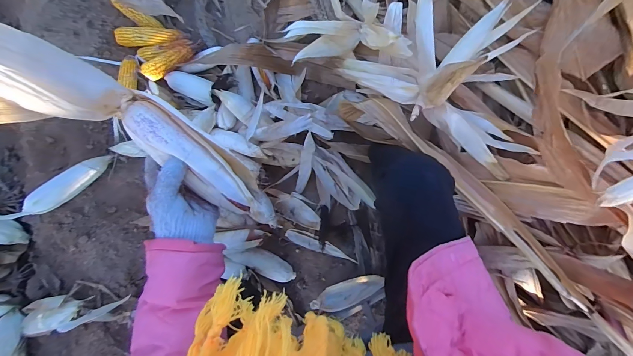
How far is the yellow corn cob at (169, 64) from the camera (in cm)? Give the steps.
Endpoints: (143, 75), (192, 48)
True span: about 16.0 cm
Span in pixels = sqrt((192 - 143)^2 + (75 - 48)^2) = 56 px
Focal length: about 290 px
Depth = focal length * true span / span in pixels = 290 * 16.0 / 56 = 82.9 cm
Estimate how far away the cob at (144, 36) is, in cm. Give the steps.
Endpoints: (114, 36), (183, 36)
True span: about 20.7 cm
Span in pixels = 183 - 114 = 69 px
Depth = focal length * true span / span in pixels = 290 * 20.7 / 69 = 87.0 cm
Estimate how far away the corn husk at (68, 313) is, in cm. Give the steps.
Endpoints: (22, 328), (130, 313)
True span: about 26.0 cm
Span in pixels = sqrt((130 - 22)^2 + (328 - 313)^2) = 109 px
Depth = focal length * true span / span in pixels = 290 * 26.0 / 109 = 69.2 cm
